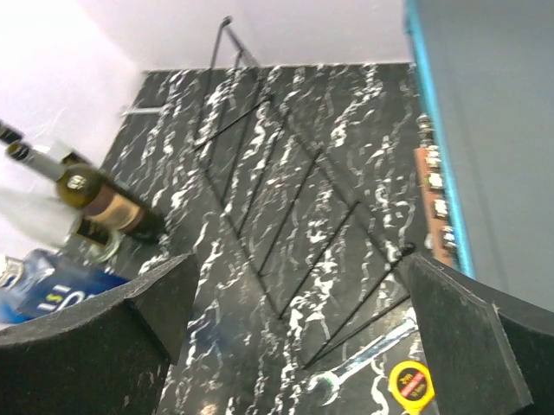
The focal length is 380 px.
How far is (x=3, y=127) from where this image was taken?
0.63 meters

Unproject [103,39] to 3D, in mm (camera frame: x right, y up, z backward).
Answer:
(-418, 407, -942)

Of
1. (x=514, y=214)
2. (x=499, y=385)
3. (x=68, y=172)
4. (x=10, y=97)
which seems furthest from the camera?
(x=10, y=97)

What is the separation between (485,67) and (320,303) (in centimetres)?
40.7

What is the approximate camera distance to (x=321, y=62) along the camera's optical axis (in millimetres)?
795

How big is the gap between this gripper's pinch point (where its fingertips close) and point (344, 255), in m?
0.46

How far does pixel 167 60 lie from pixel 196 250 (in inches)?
20.72

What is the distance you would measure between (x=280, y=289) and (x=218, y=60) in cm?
57.4

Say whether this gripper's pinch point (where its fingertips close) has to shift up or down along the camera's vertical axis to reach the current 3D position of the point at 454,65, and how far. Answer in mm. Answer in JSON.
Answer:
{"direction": "up", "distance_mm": 134}

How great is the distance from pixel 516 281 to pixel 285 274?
43.9cm

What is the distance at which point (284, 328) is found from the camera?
0.58 meters

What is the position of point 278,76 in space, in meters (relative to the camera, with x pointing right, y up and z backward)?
(0.005, 0.288, -0.829)

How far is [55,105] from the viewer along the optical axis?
34.20 inches

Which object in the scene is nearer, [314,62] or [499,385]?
[499,385]

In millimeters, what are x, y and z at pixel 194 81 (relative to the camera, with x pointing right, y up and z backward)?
(-198, 304, -927)

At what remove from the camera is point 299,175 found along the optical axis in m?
0.70

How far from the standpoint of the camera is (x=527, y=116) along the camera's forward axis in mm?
251

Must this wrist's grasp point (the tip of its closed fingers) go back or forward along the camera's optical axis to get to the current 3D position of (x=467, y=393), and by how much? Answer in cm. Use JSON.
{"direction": "back", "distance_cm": 5.8}

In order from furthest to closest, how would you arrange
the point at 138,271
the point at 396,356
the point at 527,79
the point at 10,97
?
the point at 10,97 > the point at 138,271 > the point at 396,356 > the point at 527,79

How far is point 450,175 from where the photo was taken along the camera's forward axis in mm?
249

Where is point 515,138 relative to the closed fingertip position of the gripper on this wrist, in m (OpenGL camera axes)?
(0.155, 0.068, -0.098)

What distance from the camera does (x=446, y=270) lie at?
4.43 inches

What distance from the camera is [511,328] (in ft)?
0.23

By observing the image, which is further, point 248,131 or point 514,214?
point 248,131

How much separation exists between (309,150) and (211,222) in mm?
230

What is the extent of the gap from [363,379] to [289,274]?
7.74 inches

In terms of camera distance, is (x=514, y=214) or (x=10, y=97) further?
(x=10, y=97)
